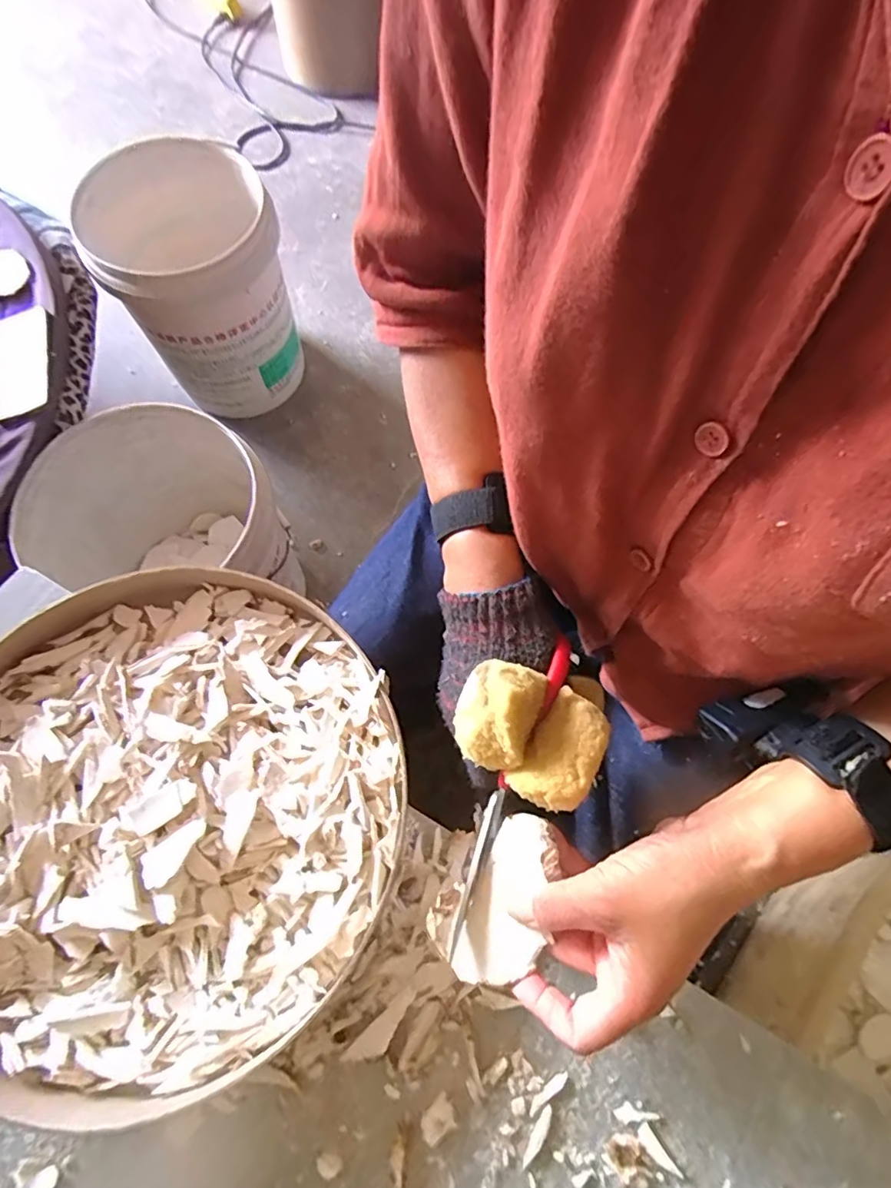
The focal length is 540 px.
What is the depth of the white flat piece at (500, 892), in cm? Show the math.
Endpoints: (538, 816), (480, 985)
Actual span ≈ 9.7 cm
Span in the image = √((538 - 480)² + (985 - 816)²) = 179 px
Distance = focal length × actual span / span in the image = 540 × 9.7 / 179 = 29.3 cm
